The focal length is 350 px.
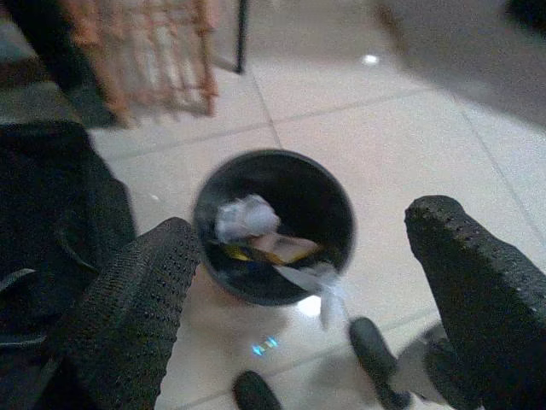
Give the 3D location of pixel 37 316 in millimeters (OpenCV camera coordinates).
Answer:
(-301, 140, 433)

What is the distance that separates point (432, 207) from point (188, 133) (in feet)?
2.44

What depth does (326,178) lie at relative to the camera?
20.63 inches

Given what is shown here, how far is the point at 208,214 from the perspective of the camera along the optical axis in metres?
0.53

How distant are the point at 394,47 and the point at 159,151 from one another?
0.67 meters

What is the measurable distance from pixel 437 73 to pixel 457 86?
0.06 meters

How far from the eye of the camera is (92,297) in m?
0.06

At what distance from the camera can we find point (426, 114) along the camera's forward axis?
87.0cm

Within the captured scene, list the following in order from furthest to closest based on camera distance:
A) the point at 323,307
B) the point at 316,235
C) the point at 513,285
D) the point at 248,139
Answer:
the point at 248,139 > the point at 316,235 > the point at 323,307 > the point at 513,285

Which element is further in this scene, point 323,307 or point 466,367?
point 323,307

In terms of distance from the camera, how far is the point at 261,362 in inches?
25.53

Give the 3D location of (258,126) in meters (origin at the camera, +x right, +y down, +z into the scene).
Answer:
(-0.041, -0.182, 0.800)

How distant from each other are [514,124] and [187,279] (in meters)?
1.05

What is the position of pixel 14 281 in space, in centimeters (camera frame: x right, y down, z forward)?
(-34.6, 10.0, 45.4)

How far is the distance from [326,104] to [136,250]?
0.82m

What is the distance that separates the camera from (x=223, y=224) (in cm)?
56.2

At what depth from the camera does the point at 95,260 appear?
47.3 centimetres

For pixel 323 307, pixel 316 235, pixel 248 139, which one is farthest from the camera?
pixel 248 139

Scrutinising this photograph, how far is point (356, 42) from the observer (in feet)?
2.99

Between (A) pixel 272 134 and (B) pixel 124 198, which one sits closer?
(B) pixel 124 198

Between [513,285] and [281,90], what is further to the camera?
[281,90]

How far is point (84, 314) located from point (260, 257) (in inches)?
20.35

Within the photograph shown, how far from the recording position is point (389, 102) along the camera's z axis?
868mm
